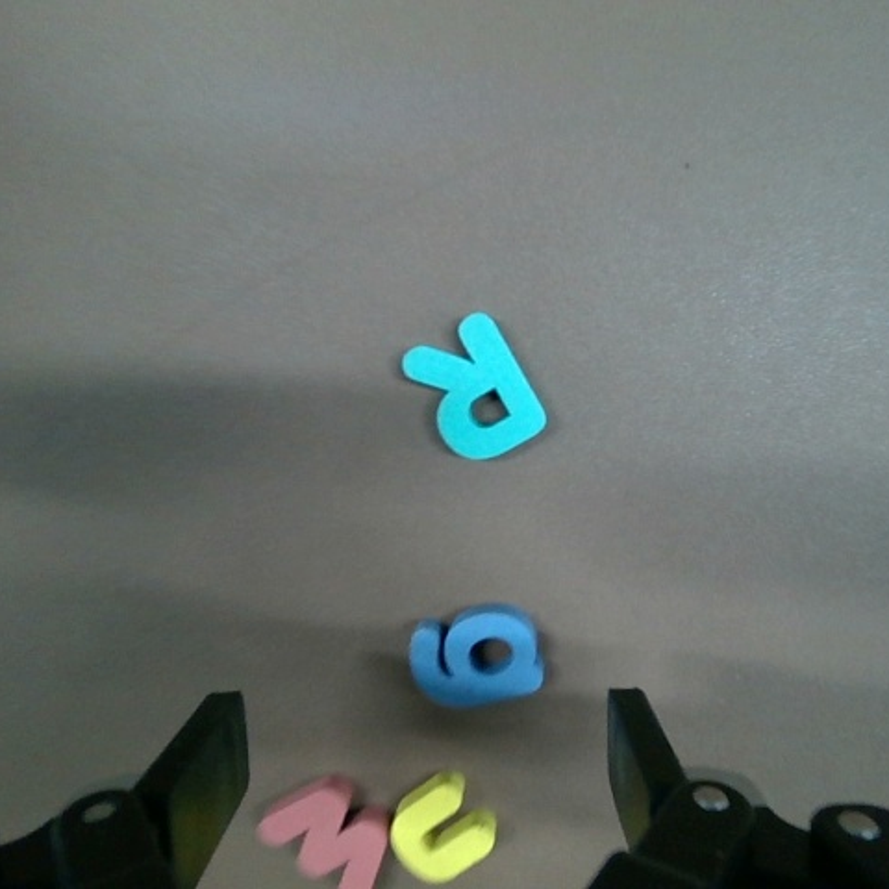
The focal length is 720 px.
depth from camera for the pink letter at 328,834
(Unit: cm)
19.3
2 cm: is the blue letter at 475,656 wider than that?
yep
